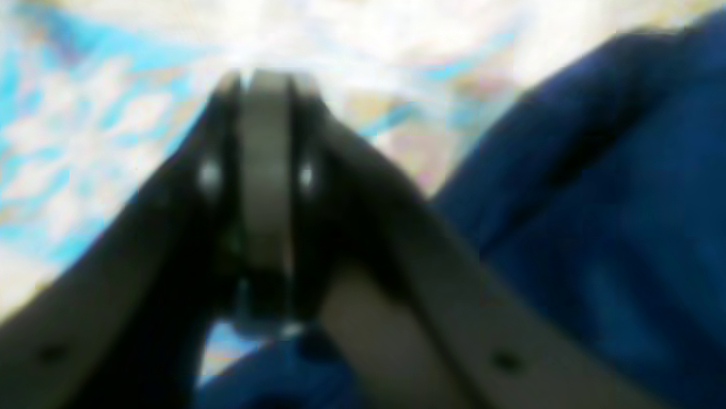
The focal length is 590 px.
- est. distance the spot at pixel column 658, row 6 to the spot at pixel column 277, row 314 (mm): 167
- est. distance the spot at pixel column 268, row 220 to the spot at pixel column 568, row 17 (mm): 145
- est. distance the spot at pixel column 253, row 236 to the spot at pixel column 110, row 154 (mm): 129
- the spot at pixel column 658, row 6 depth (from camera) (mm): 197
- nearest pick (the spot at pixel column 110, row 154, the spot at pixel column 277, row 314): spot at pixel column 277, row 314
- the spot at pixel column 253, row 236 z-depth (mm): 93
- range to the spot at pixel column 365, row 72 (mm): 196
